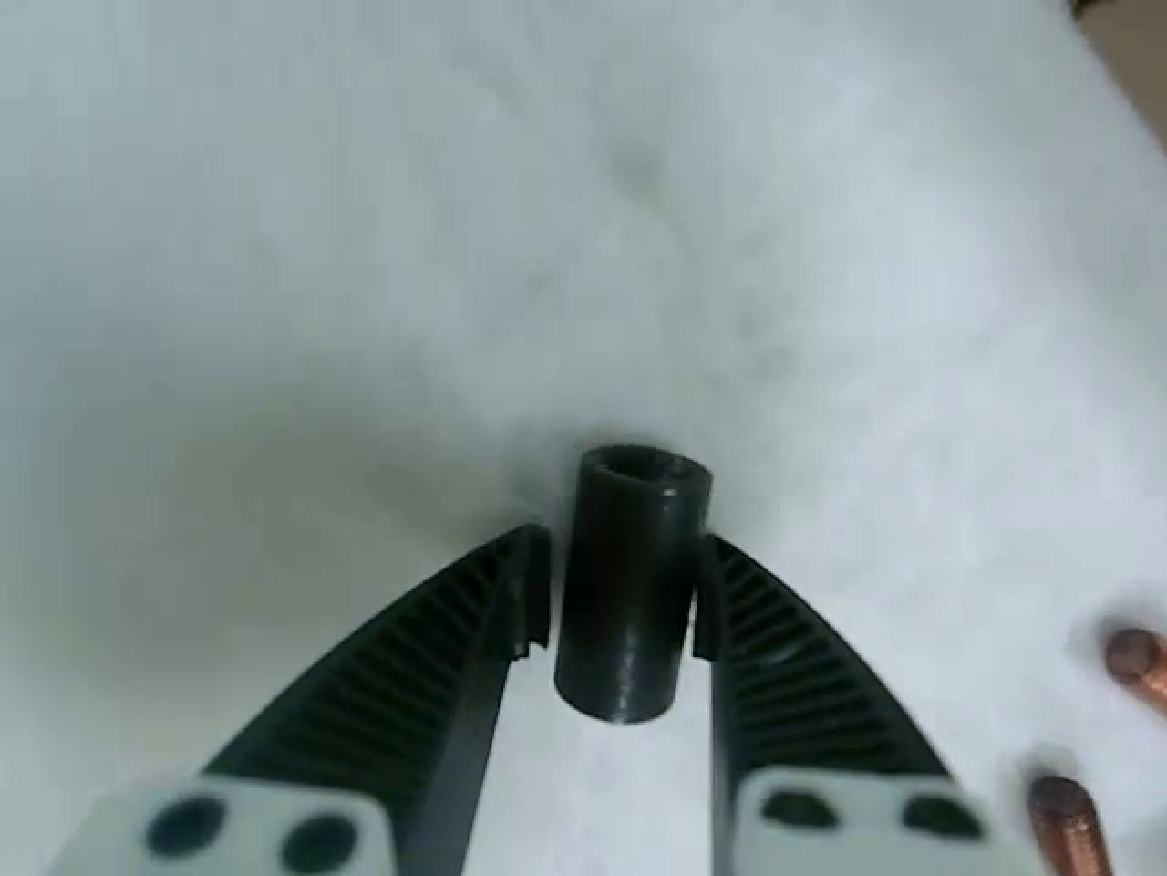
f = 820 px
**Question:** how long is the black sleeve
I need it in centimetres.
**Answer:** 4.1 centimeters

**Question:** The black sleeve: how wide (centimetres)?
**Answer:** 1.9 centimeters

